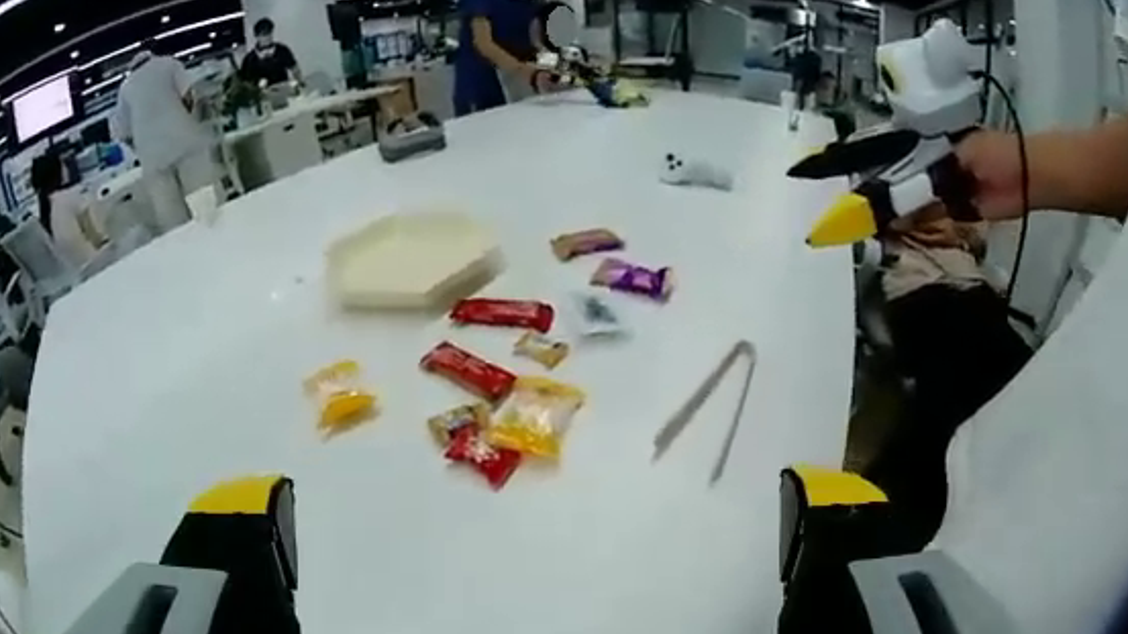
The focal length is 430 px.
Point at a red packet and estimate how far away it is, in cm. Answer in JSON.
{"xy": [525, 314], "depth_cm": 39.8}
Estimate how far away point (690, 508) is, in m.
0.228
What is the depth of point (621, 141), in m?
0.979
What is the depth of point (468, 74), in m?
1.628
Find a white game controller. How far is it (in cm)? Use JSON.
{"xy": [678, 172], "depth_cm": 70.0}
